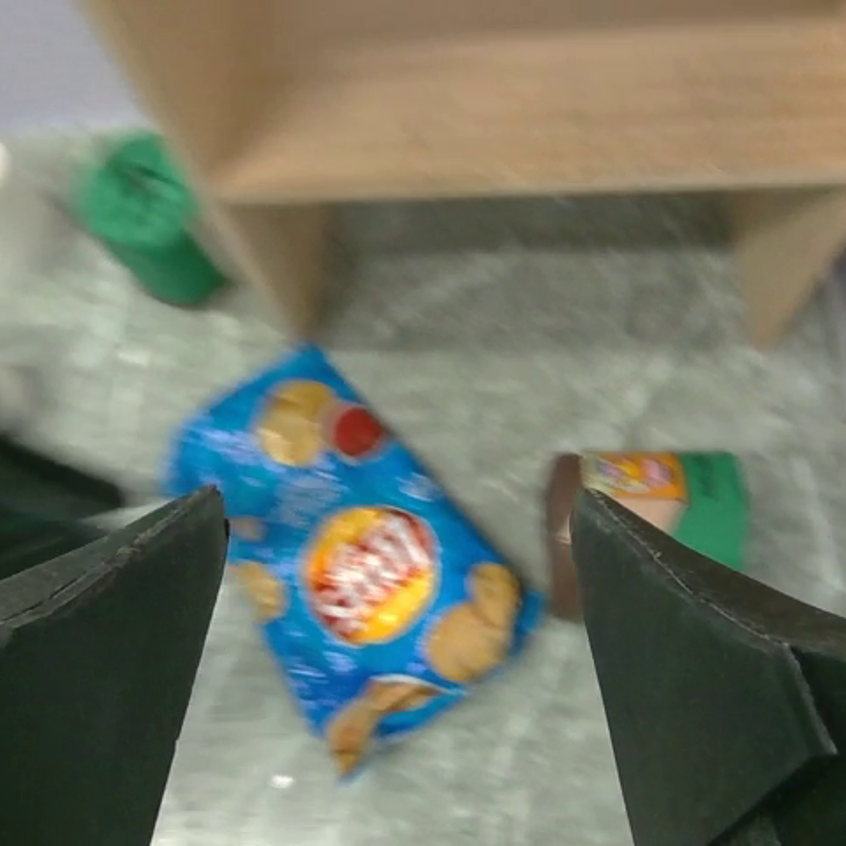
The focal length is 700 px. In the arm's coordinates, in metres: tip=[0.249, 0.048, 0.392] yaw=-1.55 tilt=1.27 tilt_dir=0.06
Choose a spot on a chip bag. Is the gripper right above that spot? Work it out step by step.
Chip bag: at (372, 582)
Spot straight below the gripper: (493, 643)
Gap right in the picture ~ -0.084 m
Gap up in the picture ~ 0.044 m
Picture right, in the arm's axes = (cos(yaw), sin(yaw)) = (cos(-1.55), sin(-1.55)) = (0.021, -1.000)
Picture up, in the arm's axes = (-sin(yaw), cos(yaw)) = (1.000, 0.021)
Move = gap right * picture right + gap up * picture up = -0.084 * (0.021, -1.000) + 0.044 * (1.000, 0.021) = (0.042, 0.085) m
New position = tip + move = (0.249, 0.048) + (0.042, 0.085) = (0.291, 0.133) m
Length of the move = sqrt(0.042**2 + 0.085**2) = 0.095 m
Lined up (within 0.02 m)? 0.095 >= 0.02, so no
